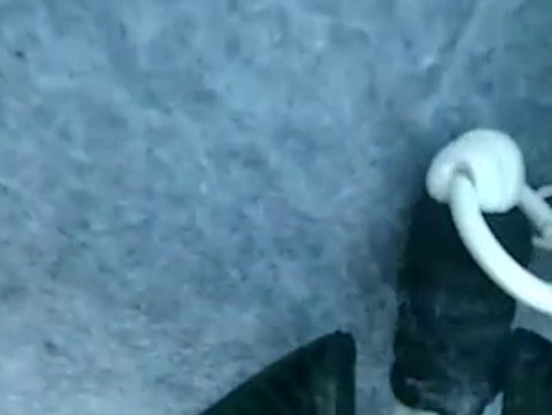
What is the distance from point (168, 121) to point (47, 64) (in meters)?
0.017

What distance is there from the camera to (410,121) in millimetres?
107

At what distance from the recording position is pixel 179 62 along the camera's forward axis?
0.357 feet

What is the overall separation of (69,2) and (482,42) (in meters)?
0.052

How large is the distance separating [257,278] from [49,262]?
0.031 meters

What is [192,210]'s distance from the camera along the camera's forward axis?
0.119 metres

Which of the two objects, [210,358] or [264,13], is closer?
[264,13]

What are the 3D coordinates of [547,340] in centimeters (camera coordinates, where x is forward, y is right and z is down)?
(12.1, 4.2, 2.1)

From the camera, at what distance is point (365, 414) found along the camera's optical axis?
0.133 m

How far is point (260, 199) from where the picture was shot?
0.116 meters

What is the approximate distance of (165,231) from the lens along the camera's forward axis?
0.122 m

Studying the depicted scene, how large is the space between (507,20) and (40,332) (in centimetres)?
8.6

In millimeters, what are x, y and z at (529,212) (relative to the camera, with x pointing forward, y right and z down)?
(108, 35, 1)

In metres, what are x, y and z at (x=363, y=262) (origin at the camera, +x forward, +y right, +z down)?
(0.119, 0.013, 0.008)

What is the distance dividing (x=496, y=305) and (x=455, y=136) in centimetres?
2.5

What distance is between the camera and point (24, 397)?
0.143 meters

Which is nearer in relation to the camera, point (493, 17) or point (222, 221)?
point (493, 17)

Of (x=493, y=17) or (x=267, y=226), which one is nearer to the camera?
(x=493, y=17)

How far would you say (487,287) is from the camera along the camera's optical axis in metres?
0.110

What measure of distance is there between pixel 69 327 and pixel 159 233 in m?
0.024

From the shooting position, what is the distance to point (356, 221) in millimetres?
115
